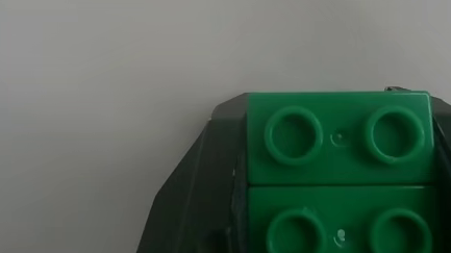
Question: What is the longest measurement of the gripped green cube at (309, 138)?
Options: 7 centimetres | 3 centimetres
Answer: 3 centimetres

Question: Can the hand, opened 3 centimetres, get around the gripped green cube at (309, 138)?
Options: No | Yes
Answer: Yes

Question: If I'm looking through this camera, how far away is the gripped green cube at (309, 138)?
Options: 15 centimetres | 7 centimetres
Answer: 7 centimetres

